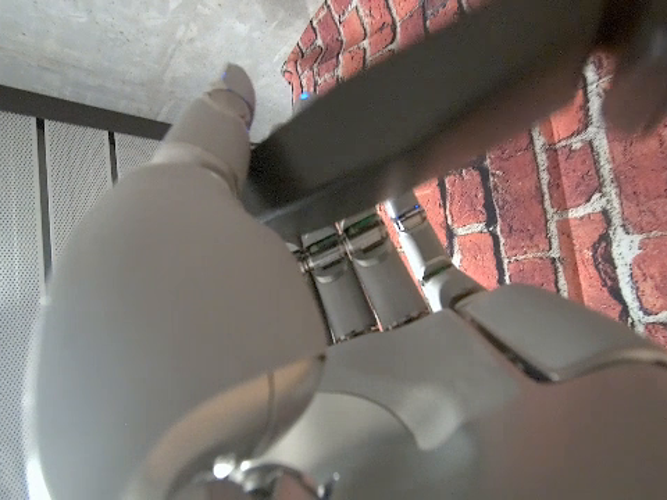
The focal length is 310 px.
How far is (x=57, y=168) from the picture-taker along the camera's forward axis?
3.176 ft

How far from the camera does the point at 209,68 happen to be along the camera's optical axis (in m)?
0.99

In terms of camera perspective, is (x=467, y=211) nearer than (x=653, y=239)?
No

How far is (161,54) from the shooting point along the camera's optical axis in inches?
36.41

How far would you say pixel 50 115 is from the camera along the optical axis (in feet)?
3.27

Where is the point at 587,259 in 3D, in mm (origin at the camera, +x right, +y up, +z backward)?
(335, -12, -429)

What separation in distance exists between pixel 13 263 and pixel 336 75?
1.03 metres

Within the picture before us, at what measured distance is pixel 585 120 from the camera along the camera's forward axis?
43.1 centimetres

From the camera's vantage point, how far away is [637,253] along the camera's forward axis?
1.294 ft

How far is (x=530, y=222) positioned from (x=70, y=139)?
4.382 ft

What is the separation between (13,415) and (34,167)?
2.219ft

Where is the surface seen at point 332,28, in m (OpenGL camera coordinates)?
(-0.004, 0.494, -0.765)

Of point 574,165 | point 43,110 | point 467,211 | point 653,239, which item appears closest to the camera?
point 653,239

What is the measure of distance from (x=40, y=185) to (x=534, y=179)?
4.279ft

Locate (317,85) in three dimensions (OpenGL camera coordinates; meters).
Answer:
(-0.041, 0.370, -0.766)

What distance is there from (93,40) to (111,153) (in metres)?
0.34

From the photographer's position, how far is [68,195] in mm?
967

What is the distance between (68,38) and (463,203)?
1.10m

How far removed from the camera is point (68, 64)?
2.978 feet

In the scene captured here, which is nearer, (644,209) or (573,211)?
(644,209)

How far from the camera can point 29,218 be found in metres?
0.89

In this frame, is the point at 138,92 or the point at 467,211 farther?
the point at 138,92

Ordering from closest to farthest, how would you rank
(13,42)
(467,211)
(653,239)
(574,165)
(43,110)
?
1. (653,239)
2. (574,165)
3. (467,211)
4. (13,42)
5. (43,110)
